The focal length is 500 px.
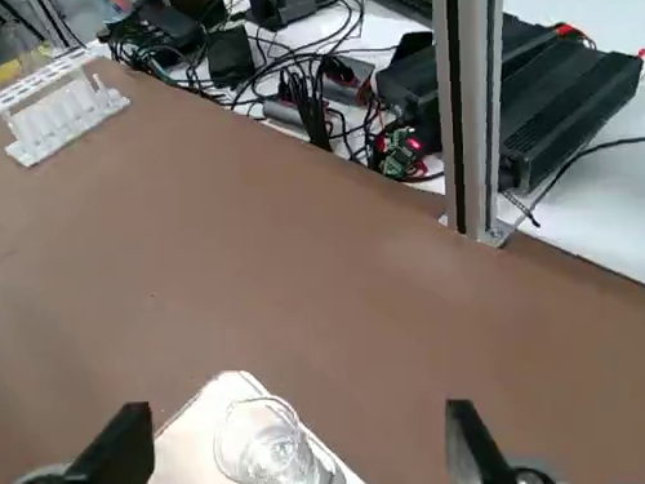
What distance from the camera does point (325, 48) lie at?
0.946 metres

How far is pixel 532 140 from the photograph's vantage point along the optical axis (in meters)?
0.558

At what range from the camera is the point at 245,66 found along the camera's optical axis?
913 millimetres

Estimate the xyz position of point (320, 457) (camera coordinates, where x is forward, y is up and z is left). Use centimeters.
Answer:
(38.2, -16.3, 0.1)

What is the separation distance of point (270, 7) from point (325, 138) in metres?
0.521

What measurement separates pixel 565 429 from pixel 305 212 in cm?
36.7

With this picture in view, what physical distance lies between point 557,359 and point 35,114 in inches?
34.84

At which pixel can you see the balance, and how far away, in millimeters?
[203,413], 422 millimeters

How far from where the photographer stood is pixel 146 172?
2.510 ft

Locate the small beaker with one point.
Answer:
(266, 448)

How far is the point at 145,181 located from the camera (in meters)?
0.749

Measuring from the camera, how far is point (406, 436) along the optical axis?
412 millimetres

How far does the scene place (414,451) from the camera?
1.322 feet

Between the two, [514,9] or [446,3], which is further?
[514,9]

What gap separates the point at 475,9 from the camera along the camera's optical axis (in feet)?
1.152

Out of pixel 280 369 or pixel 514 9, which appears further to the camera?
pixel 514 9

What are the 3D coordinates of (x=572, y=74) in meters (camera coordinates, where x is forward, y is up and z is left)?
(0.626, 0.215, -0.320)

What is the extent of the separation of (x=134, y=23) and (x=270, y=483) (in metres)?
1.030

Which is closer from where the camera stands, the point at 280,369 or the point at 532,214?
the point at 280,369
